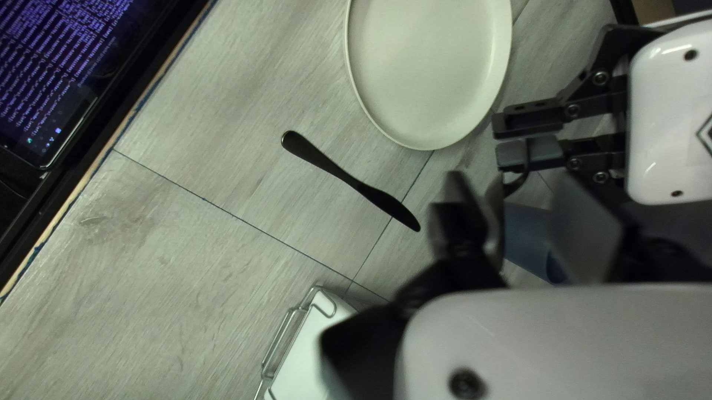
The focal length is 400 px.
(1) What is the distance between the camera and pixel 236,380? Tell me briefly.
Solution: Roughly 45.5 centimetres from the viewpoint.
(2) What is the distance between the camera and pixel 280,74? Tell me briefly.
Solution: Roughly 39.4 centimetres from the viewpoint.
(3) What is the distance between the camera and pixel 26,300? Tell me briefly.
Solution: Roughly 32.9 centimetres from the viewpoint.
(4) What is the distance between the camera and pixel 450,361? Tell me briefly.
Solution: Roughly 7.2 centimetres from the viewpoint.
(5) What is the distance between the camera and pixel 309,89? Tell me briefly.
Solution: Roughly 41.5 centimetres from the viewpoint.
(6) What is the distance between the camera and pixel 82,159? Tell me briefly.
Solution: Roughly 32.6 centimetres from the viewpoint.
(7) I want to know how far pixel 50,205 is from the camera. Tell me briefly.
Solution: Looks like 32.3 centimetres.
